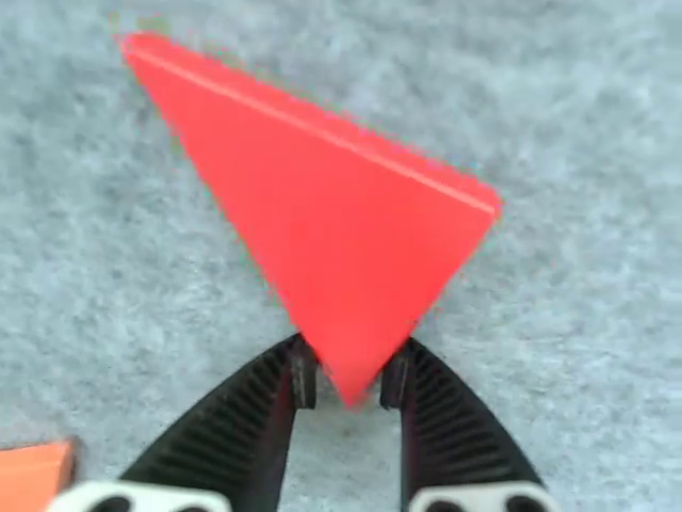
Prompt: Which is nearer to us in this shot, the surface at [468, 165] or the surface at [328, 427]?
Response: The surface at [468, 165].

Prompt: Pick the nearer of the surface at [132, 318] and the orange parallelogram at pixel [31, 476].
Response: The surface at [132, 318].

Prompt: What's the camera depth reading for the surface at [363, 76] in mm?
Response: 79 mm.

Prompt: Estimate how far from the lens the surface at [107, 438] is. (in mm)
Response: 145 mm.

